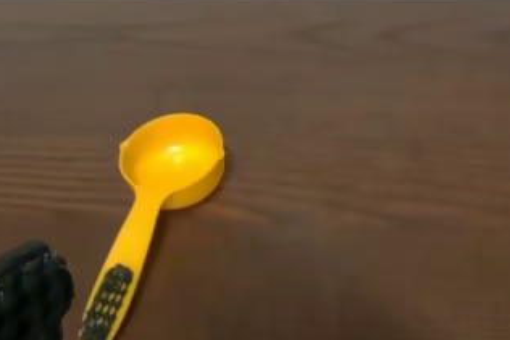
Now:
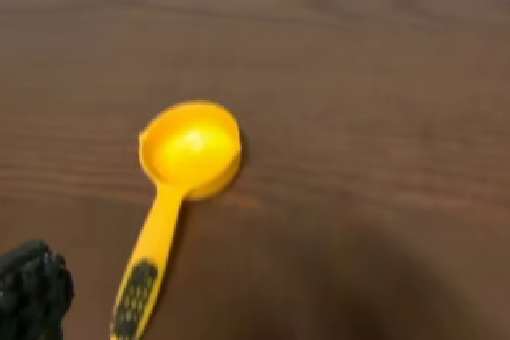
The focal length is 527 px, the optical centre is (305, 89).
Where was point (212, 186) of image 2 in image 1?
[193, 193]
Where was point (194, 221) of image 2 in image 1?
[173, 229]
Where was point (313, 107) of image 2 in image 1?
[299, 125]
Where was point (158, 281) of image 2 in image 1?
[133, 286]
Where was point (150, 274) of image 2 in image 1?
[125, 280]
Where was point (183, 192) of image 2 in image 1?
[162, 197]
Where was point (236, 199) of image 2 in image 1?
[218, 208]
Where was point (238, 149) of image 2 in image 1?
[221, 156]
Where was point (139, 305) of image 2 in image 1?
[111, 310]
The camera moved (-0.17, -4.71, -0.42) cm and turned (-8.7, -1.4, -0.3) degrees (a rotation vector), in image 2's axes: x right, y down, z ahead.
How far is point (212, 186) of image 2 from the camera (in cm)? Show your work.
Match in image 1: (193, 193)
Lens distortion: small
Without the rotation = (193, 193) rotated by (8.7, 1.4, 0.3) degrees = (208, 111)
Parallax in y = 111 − 186 = -75 px
Pixels from centre = 111 − 89 = 22 px
Depth = (focal length × move down − pixels from centre × move ahead) / parallax = (527 × (-4.71) − 22 × (-0.42)) / (-75) = (-2482.17 − (-9.24)) / (-75) = -2472.93 / (-75) = 33.0 cm
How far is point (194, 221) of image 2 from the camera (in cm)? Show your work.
Match in image 1: (173, 229)
Lens distortion: small
Without the rotation = (173, 229) rotated by (8.7, 1.4, 0.3) degrees = (190, 145)
Parallax in y = 145 − 221 = -76 px
Pixels from centre = 145 − 89 = 56 px
Depth = (focal length × move down − pixels from centre × move ahead) / parallax = (527 × (-4.71) − 56 × (-0.42)) / (-76) = (-2482.17 − (-23.52)) / (-76) = -2458.65 / (-76) = 32.4 cm
